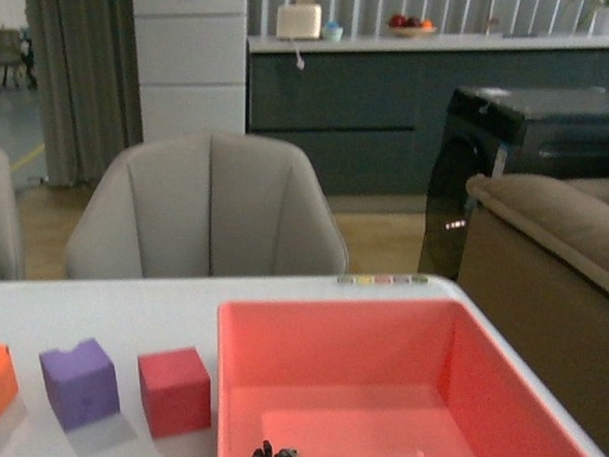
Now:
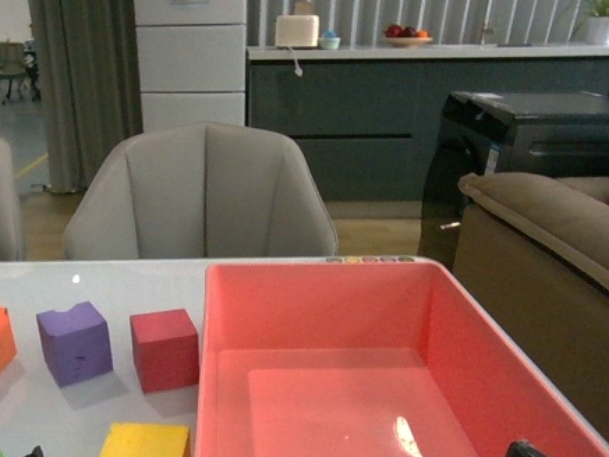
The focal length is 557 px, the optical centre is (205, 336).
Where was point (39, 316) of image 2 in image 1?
[42, 357]
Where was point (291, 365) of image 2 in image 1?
[306, 405]
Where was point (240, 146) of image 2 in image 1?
[246, 158]
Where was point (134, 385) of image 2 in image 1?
[143, 429]
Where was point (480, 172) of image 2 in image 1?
[487, 172]
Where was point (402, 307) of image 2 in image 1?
[422, 344]
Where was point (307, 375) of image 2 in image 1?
[323, 417]
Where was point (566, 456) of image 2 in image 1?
out of view
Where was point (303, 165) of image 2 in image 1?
[311, 175]
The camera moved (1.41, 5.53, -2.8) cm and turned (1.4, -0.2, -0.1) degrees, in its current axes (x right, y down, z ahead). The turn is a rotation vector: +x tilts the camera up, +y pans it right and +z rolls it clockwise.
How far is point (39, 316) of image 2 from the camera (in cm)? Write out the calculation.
Match in image 1: (42, 357)
Lens distortion: small
With the camera's turn undone = (42, 357) rotated by (-1.4, 0.2, 0.1) degrees = (44, 370)
Disparity in y = 370 - 316 = 54 px
Pixels from centre = 370 - 336 = 34 px
Depth = (focal length * move down - pixels from centre * move ahead) / disparity = (557 * 5.53 - 34 * (-2.8)) / 54 = (3080.21 - (-95.2)) / 54 = 3175.41 / 54 = 58.8 cm
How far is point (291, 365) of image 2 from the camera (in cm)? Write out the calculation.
Match in image 1: (306, 405)
Lens distortion: small
With the camera's turn undone = (306, 405) rotated by (-1.4, 0.2, 0.1) degrees = (308, 419)
Disparity in y = 419 - 365 = 54 px
Pixels from centre = 419 - 336 = 83 px
Depth = (focal length * move down - pixels from centre * move ahead) / disparity = (557 * 5.53 - 83 * (-2.8)) / 54 = (3080.21 - (-232.4)) / 54 = 3312.61 / 54 = 61.3 cm
